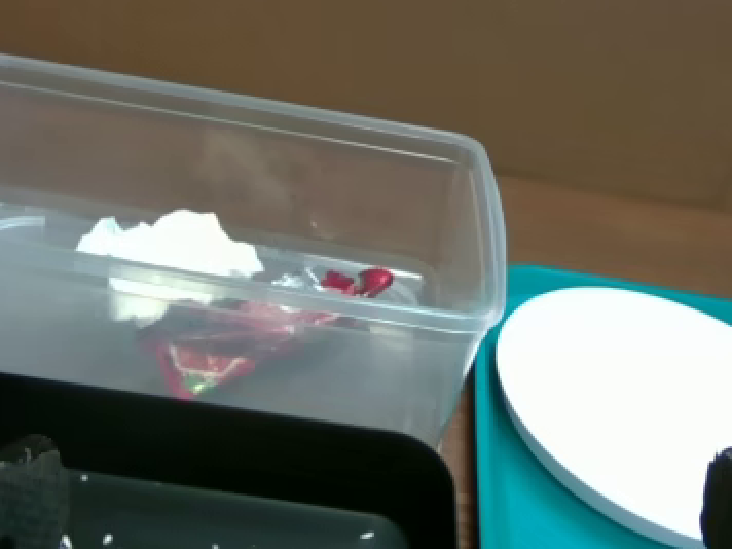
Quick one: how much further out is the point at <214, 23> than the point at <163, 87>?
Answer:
~0.180 m
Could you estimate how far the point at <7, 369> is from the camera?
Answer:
~0.289 m
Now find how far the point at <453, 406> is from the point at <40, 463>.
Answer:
~0.205 m
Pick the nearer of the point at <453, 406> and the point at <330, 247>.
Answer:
the point at <453, 406>
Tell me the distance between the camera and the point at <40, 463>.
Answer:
~0.091 m
